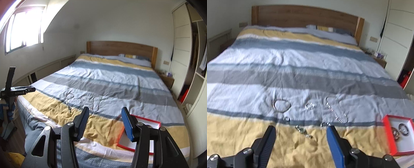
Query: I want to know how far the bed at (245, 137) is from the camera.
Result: ~12.4 in
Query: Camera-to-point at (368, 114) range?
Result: ~19.8 in
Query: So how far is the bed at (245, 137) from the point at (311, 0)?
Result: ~77.6 in
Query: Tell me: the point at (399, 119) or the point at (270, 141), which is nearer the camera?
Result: the point at (270, 141)
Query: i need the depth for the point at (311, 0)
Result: ~61.4 in
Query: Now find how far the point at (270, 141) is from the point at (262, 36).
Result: ~58.3 in
